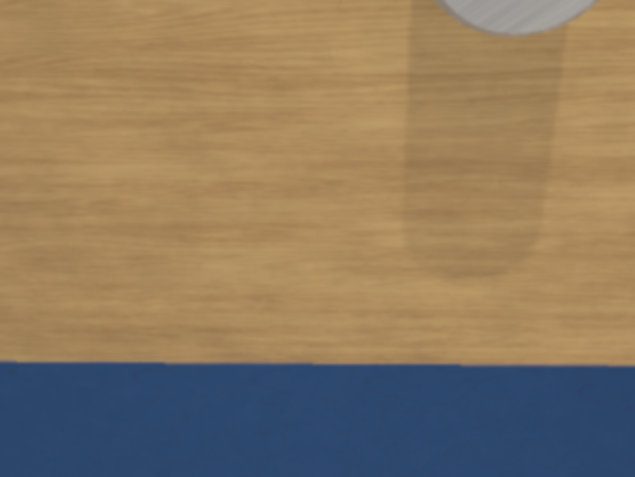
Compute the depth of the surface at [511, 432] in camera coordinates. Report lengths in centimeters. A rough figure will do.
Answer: Approx. 240 centimeters
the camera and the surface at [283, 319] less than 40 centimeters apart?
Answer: No
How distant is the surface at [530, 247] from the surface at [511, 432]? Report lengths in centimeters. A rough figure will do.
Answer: Approx. 204 centimeters
